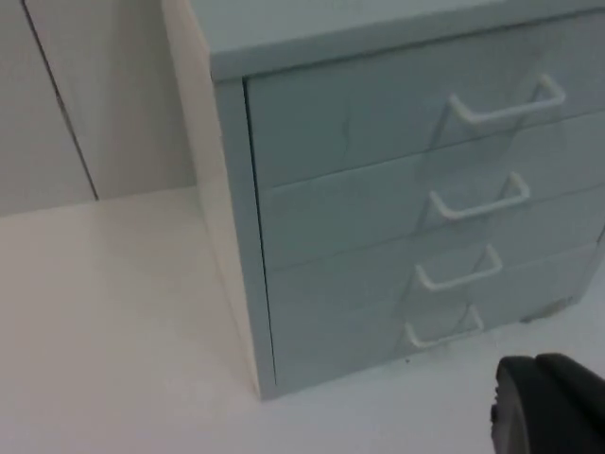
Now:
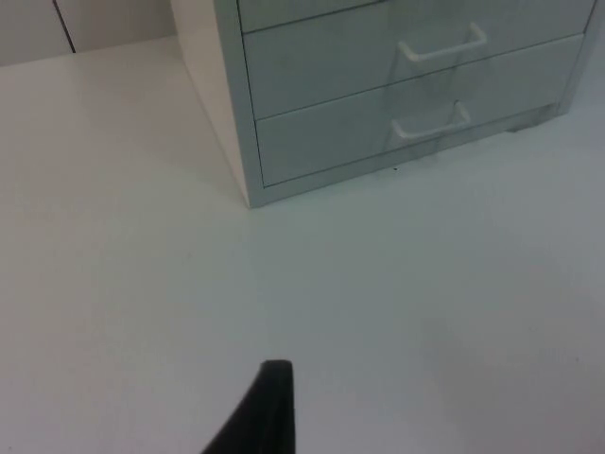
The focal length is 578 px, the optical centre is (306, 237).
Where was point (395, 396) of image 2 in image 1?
out of view
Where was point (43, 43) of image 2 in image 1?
[67, 191]
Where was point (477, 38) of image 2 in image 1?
[493, 261]
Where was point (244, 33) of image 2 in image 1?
[266, 273]
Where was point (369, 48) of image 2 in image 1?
[387, 273]
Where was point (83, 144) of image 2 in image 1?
[99, 310]
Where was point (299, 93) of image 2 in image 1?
[316, 310]
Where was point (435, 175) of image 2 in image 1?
[447, 370]
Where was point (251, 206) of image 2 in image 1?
[262, 398]
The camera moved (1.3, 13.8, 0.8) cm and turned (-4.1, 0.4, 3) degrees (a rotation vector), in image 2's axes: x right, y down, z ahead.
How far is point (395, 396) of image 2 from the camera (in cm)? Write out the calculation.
In image 1: out of view, so can't triangulate
Depth by eye ≈ 41.2 cm
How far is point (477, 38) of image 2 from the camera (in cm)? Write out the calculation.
In image 1: (493, 261)
Lens distortion: small
Corrected for the turn = (493, 261) rotated by (4.1, -0.4, -3) degrees = (489, 210)
Shift in y = 210 − 38 = 172 px
Pixels from centre = 210 − 237 = -27 px
Depth = (focal length × move down − pixels from centre × move ahead) / shift = (578 × 13.8 − (-27) × 0.8) / 172 = (7976.4 − (-21.6)) / 172 = 7998 / 172 = 46.5 cm
